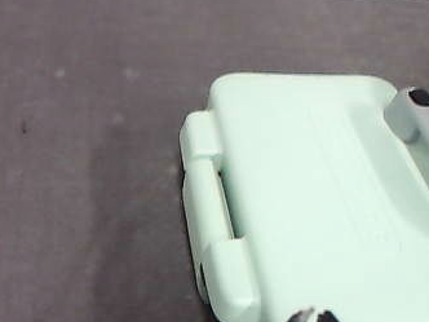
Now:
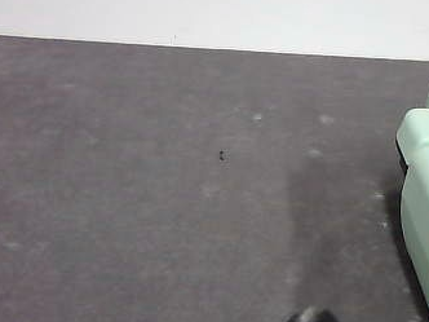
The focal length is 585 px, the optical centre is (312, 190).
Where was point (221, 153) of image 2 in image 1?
[24, 124]
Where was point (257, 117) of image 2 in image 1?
[60, 73]
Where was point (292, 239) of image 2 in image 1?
[93, 224]
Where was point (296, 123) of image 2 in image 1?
[100, 81]
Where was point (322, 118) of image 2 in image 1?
[126, 72]
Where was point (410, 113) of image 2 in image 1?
[191, 115]
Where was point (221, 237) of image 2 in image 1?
[27, 227]
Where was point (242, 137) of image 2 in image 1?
[45, 103]
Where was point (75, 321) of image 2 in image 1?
out of view
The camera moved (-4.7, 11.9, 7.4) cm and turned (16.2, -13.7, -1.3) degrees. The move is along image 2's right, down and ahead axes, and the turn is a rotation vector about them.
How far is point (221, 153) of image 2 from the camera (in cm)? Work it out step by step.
Same point in image 1: (24, 124)
Lens distortion: small
With the camera's turn undone = (24, 124) rotated by (-16.2, 13.7, 1.3) degrees = (181, 285)
Disparity in y = 285 - 153 = 132 px
Pixels from centre = 285 - 190 = 95 px
Depth = (focal length * move down - pixels from centre * move ahead) / disparity = (585 * 11.9 - 95 * 7.4) / 132 = (6961.5 - 703) / 132 = 6258.5 / 132 = 47.4 cm
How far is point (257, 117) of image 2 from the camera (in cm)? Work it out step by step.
Same point in image 1: (60, 73)
Lens distortion: small
With the camera's turn undone = (60, 73) rotated by (-16.2, 13.7, 1.3) degrees = (217, 239)
Disparity in y = 239 - 117 = 122 px
Pixels from centre = 239 - 190 = 49 px
Depth = (focal length * move down - pixels from centre * move ahead) / disparity = (585 * 11.9 - 49 * 7.4) / 122 = (6961.5 - 362.6) / 122 = 6598.9 / 122 = 54.1 cm
